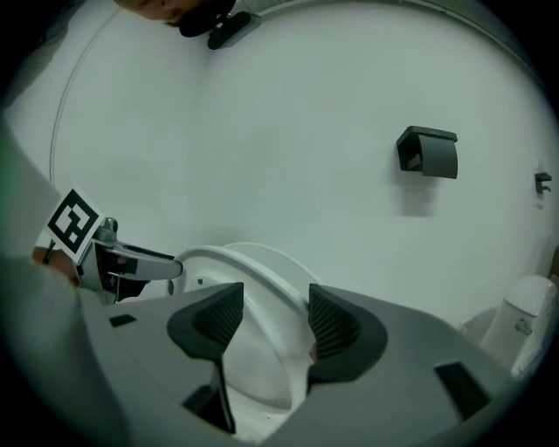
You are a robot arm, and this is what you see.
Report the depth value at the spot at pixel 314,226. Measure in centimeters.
43 cm

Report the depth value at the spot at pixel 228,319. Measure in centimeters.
7 cm

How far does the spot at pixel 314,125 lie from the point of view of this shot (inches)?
16 in

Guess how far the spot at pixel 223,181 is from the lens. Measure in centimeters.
58 cm

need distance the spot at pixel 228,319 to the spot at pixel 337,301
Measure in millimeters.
68 mm

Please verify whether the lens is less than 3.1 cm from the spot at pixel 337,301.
nope

